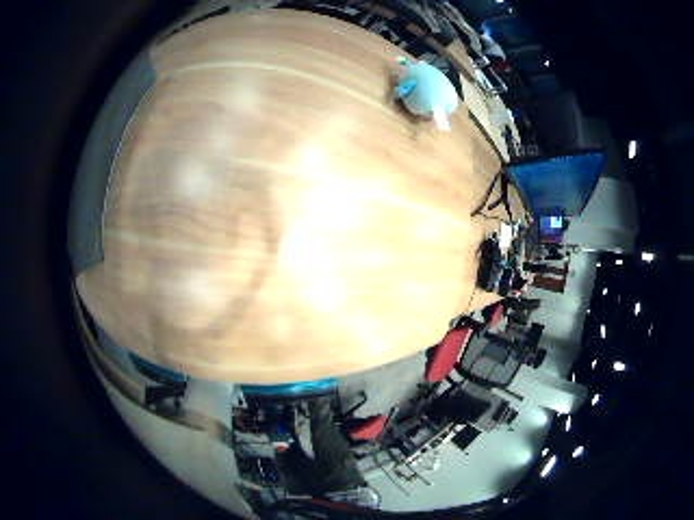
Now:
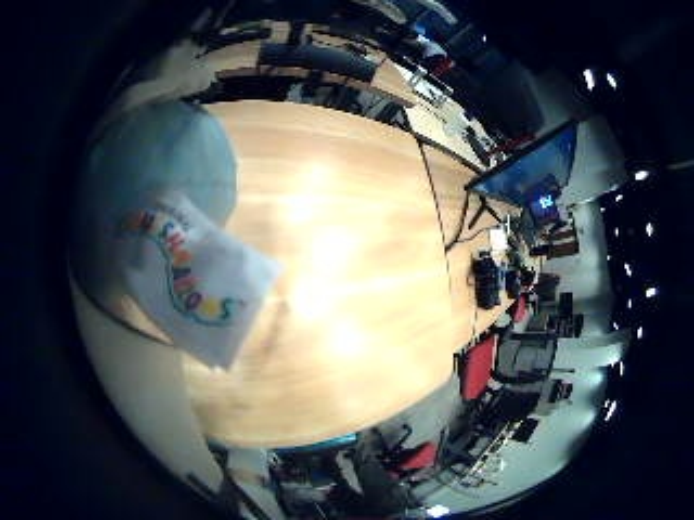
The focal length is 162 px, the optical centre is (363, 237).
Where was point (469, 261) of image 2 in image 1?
[481, 238]
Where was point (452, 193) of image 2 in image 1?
[483, 173]
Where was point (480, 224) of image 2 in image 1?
[497, 211]
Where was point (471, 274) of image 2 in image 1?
[480, 249]
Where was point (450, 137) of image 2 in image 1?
[491, 126]
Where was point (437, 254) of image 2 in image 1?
[465, 211]
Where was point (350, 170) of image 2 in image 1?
hidden
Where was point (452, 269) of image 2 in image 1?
[467, 236]
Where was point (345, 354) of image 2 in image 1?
[372, 268]
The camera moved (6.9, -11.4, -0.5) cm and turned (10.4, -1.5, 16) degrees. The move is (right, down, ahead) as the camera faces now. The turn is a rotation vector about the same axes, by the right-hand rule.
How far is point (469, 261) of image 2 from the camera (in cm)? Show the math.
Same point in image 1: (481, 238)
Lens distortion: too large to triangulate
Estimated depth ≈ 52.4 cm
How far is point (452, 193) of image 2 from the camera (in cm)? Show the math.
Same point in image 1: (483, 173)
Lens distortion: too large to triangulate
Estimated depth ≈ 56.0 cm
